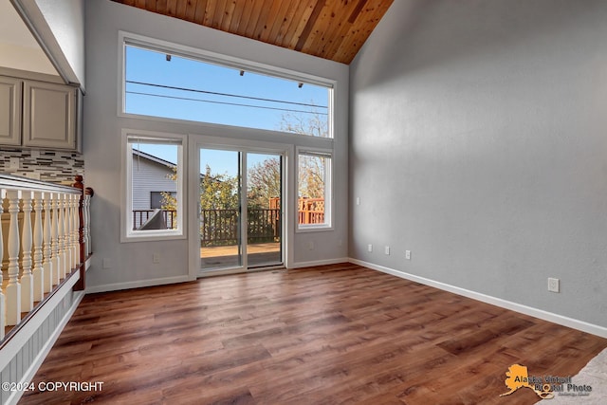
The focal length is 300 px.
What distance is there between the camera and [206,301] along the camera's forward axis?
130 inches

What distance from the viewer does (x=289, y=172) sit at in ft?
16.0

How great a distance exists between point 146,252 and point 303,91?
11.4ft

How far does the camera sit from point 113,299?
3.35 m

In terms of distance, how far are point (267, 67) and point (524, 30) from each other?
327 centimetres

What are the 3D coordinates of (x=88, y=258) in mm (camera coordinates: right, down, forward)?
(-2443, 636, 3398)

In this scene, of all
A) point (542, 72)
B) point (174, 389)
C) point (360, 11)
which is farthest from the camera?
point (360, 11)

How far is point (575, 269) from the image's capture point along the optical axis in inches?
104

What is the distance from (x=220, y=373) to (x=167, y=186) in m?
2.84

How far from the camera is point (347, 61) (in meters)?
5.31

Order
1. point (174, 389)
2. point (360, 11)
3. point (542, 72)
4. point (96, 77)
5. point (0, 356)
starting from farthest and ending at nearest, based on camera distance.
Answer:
point (360, 11)
point (96, 77)
point (542, 72)
point (174, 389)
point (0, 356)

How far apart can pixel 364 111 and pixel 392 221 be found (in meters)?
1.91

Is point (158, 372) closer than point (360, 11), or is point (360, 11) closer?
point (158, 372)

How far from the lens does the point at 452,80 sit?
3641 millimetres

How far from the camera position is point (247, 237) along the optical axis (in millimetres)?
4625

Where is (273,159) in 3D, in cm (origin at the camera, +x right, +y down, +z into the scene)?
(-49, -70, 488)

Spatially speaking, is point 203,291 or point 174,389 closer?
point 174,389

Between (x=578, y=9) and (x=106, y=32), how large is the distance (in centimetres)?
492

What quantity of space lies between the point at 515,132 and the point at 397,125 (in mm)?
1600

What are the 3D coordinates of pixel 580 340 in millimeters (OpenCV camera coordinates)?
(2221, 1109, 2393)

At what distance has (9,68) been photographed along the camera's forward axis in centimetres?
294

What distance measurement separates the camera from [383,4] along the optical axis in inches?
178

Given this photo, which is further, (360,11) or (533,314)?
(360,11)
